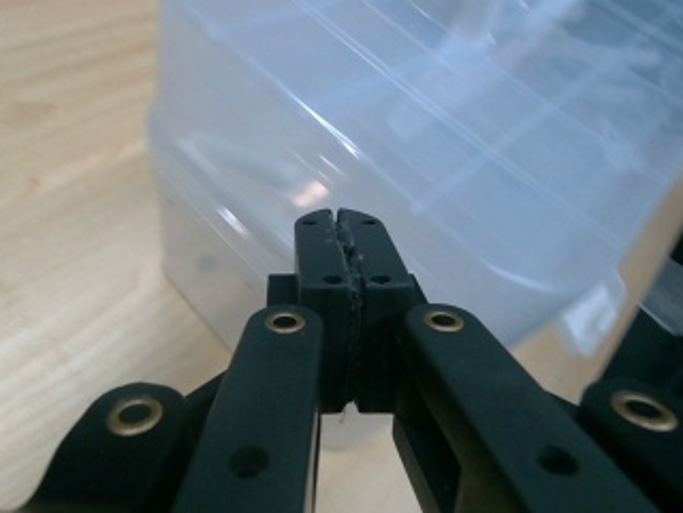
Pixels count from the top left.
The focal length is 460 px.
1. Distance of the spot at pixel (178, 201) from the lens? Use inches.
8.1
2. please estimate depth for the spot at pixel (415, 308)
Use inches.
3.3
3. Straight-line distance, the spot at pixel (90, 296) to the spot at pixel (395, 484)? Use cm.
20.6
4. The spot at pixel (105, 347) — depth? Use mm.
249
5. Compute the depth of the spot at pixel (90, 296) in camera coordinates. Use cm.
26.2
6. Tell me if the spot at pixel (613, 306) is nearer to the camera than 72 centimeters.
Yep
